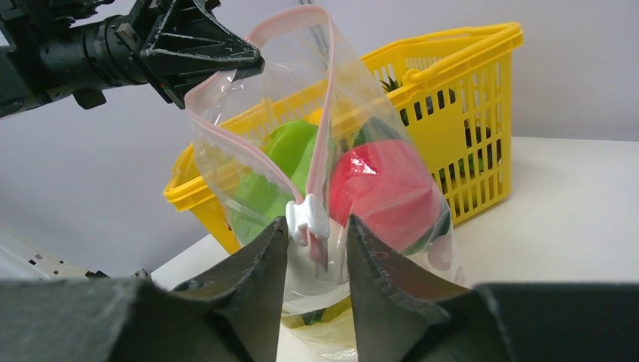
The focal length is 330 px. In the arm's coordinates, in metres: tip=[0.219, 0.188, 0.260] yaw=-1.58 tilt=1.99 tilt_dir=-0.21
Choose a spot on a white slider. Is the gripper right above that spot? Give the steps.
White slider: pixel (307, 219)
Going straight down, the gripper lands at: (317, 222)
Offset right in the picture ≈ 0.000 m
Offset up in the picture ≈ -0.011 m
Picture right, in the arm's axes = (cos(yaw), sin(yaw)) = (cos(-1.58), sin(-1.58)) = (-0.009, -1.000)
Picture up, in the arm's axes = (-sin(yaw), cos(yaw)) = (1.000, -0.009)
Move = offset right × picture right + offset up × picture up = 0.000 × (-0.009, -1.000) + (-0.011) × (1.000, -0.009) = (-0.011, 0.000) m
New position = tip + move = (0.219, 0.188) + (-0.011, 0.000) = (0.208, 0.188) m
Length of the move = √((-0.011)² + 0.000²) = 0.011 m
Lined up (within 0.02 m)? 0.011 < 0.02, so yes
